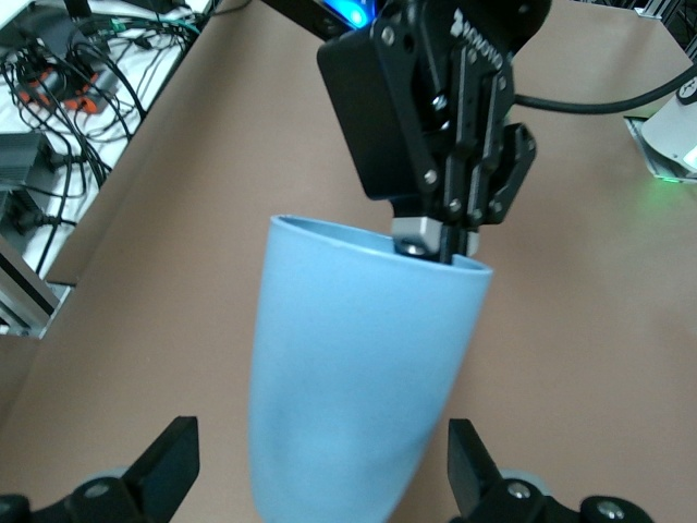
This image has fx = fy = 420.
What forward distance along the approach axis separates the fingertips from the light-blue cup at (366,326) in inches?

0.7

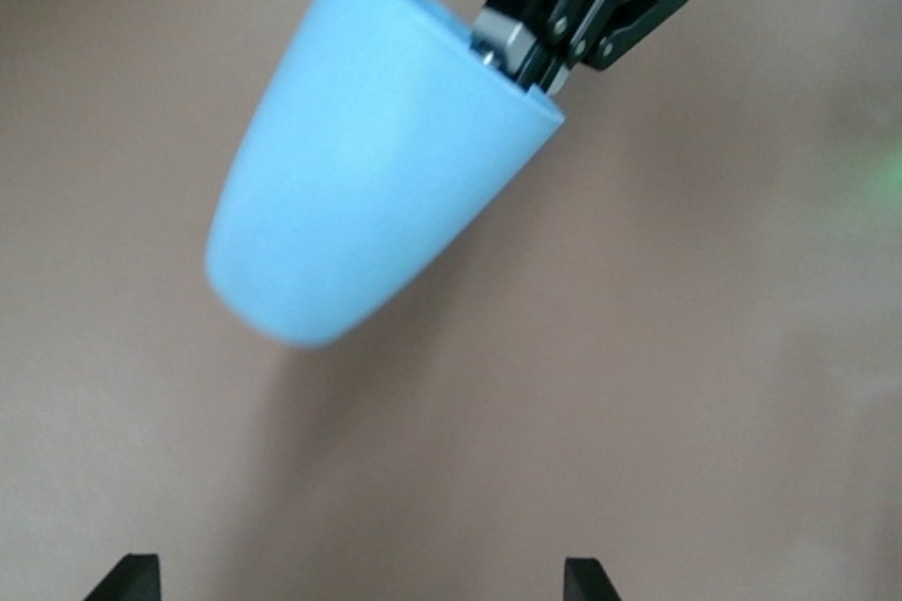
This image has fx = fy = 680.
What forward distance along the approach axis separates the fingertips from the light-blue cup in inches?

3.4

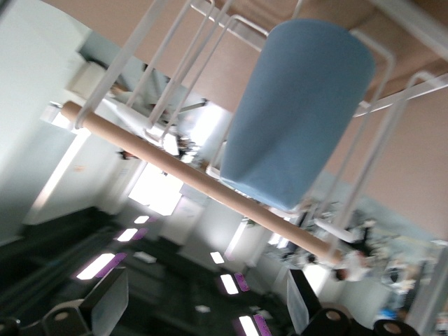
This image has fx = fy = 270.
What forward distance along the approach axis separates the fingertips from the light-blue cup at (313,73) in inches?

0.4

